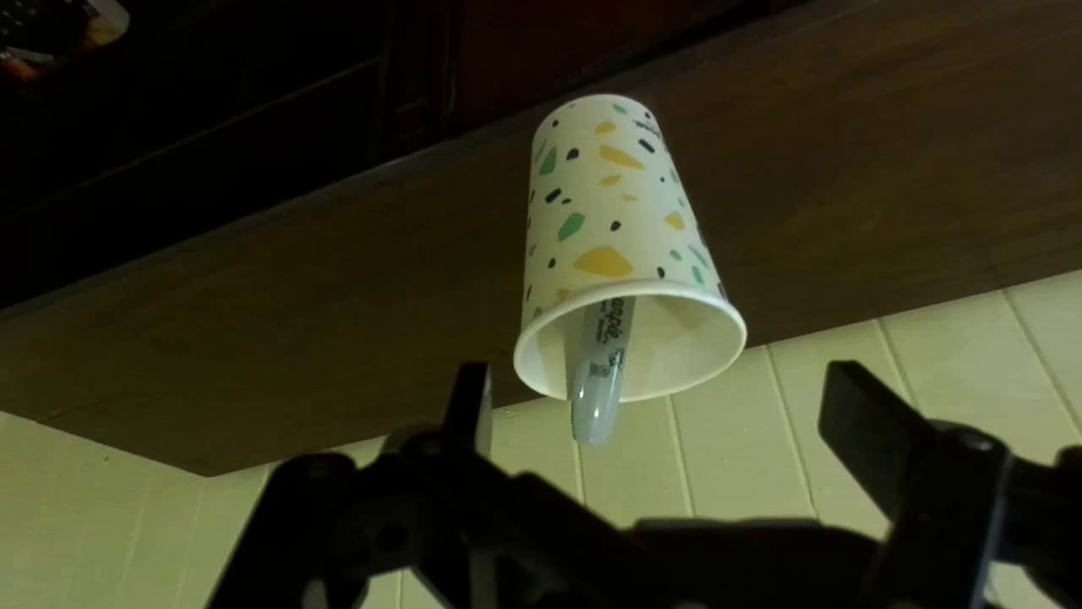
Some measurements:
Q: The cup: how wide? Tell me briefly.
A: Width-wise, the cup comes in at 7.1 cm.
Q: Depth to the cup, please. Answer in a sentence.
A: The distance between the camera and the cup comes out to 22.2 cm.
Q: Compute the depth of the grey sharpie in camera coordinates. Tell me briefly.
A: The grey sharpie is at a depth of 25.1 cm.
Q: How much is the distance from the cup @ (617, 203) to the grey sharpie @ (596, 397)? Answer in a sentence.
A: Taking depth into account, the cup and the grey sharpie are 8.0 cm apart.
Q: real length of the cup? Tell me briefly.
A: At its longest, the cup measures roughly 12.8 cm.
